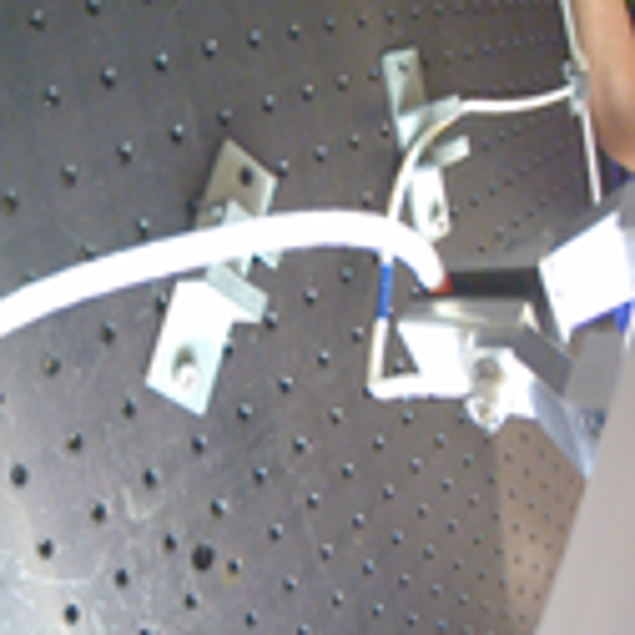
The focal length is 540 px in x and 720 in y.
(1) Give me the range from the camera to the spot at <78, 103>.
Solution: 19.4 cm
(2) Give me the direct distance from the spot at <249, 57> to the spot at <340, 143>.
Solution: 6.1 cm
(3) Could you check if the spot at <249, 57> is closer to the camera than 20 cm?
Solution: no
